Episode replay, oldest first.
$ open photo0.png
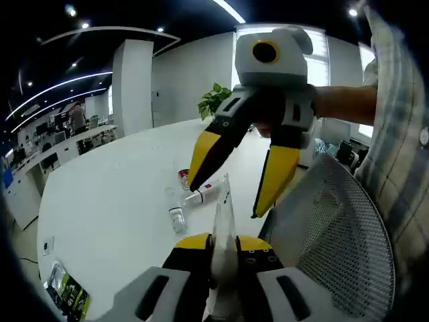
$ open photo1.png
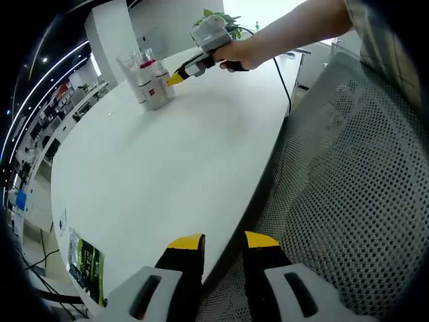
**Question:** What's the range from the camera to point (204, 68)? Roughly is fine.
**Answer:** Approximately 25 cm

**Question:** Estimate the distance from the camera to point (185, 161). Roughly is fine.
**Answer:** Approximately 21 cm

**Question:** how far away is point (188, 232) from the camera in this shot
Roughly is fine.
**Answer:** Approximately 15 cm

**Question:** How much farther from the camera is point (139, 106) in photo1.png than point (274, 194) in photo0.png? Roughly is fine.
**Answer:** 28 cm

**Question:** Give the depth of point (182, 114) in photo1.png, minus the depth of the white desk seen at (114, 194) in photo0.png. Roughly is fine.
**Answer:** -4 cm

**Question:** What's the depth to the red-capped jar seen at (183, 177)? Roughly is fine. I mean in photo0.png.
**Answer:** Approximately 38 cm

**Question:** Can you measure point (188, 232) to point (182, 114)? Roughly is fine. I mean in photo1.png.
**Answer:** Approximately 24 cm

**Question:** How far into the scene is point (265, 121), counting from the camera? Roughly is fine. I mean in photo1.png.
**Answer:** Approximately 24 cm

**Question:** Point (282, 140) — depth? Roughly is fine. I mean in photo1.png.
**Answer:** Approximately 22 cm

